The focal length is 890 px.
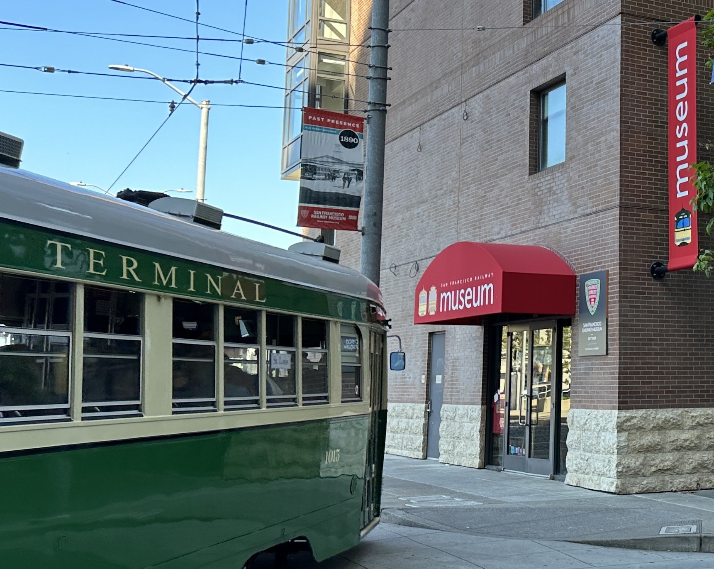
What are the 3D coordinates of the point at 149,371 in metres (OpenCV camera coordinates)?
(-1.13, 0.47, 4.84)

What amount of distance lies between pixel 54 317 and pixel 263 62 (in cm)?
1112

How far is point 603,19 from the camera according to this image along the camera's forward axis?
13203 mm

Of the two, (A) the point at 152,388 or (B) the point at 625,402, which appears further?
(B) the point at 625,402

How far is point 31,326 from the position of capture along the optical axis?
13.5 feet

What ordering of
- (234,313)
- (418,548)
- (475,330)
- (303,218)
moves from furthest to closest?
1. (475,330)
2. (303,218)
3. (418,548)
4. (234,313)

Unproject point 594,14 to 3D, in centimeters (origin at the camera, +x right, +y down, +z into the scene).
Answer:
(357, -406, 1343)

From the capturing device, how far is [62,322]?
4.27 metres

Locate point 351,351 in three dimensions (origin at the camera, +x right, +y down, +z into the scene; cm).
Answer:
(-5, 58, 778)

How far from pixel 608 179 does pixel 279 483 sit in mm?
8330

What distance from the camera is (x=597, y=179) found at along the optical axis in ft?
42.8

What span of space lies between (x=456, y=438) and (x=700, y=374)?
16.1 feet

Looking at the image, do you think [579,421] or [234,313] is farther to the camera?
[579,421]

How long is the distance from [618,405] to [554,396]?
1.83m

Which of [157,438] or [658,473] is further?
[658,473]

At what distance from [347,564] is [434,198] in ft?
35.8

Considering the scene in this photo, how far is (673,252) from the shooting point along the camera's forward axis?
12.1 meters

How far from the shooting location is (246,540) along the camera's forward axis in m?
5.74

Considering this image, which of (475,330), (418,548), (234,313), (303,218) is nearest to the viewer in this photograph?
(234,313)

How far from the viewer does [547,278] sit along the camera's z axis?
1316cm

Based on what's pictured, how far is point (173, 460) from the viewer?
4.97 meters

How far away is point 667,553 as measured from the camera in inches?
352

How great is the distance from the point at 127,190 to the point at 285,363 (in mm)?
1648
